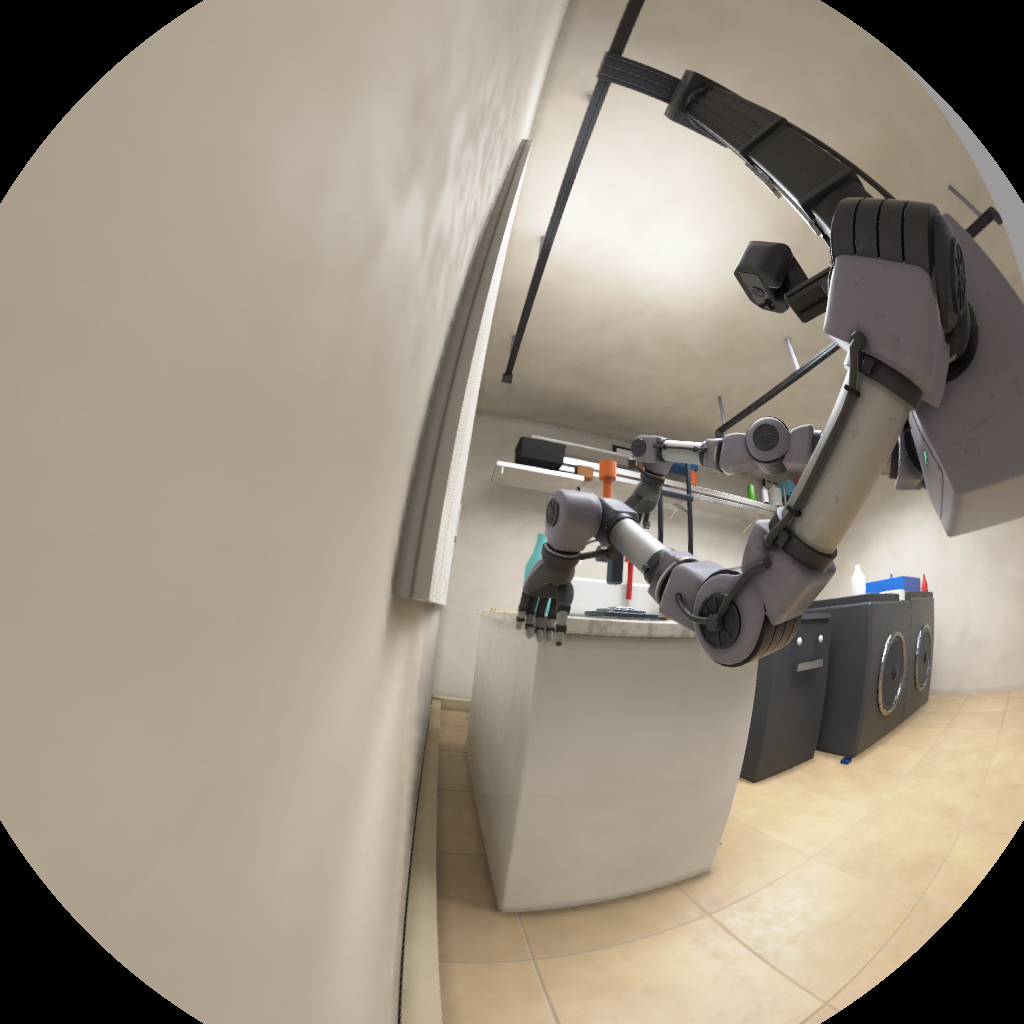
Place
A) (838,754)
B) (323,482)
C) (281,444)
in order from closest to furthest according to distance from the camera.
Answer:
(281,444) < (323,482) < (838,754)

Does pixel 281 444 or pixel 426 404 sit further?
pixel 426 404

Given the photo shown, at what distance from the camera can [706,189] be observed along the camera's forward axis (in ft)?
3.44

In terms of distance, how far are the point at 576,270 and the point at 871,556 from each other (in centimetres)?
437.6

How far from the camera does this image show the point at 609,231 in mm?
1450

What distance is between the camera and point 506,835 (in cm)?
65.8

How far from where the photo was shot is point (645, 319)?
79.91 inches

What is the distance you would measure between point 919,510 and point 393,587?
4805 mm

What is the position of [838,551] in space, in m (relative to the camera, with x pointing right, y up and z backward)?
(4.122, -0.499, -3.209)

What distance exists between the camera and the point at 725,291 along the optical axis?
1629 millimetres

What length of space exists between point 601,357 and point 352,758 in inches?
109.07

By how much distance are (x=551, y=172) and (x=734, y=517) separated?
3918 millimetres

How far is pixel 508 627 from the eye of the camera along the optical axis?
1137mm

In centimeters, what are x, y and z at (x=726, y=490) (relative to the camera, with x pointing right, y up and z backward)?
(257.2, 25.8, -379.1)

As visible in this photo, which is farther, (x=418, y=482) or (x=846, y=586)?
(x=846, y=586)

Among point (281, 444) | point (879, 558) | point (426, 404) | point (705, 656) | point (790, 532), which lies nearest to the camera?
point (281, 444)

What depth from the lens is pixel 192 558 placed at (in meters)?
0.04

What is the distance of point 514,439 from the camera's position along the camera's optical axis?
3.44 m

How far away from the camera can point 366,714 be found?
19.7cm

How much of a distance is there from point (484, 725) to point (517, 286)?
93.02 inches

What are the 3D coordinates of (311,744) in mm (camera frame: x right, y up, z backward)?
(-74, -86, -99)

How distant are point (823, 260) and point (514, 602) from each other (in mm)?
3406

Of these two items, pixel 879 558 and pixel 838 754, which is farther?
pixel 879 558
